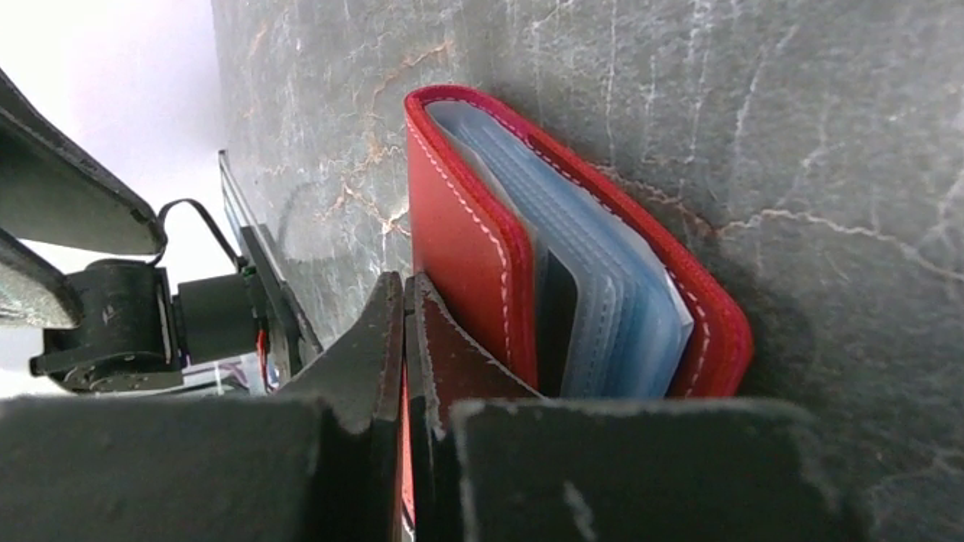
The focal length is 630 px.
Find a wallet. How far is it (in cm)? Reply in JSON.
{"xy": [574, 286], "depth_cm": 8.3}
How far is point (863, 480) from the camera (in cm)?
6.5
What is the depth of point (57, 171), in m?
0.149
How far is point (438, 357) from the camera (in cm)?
9.2
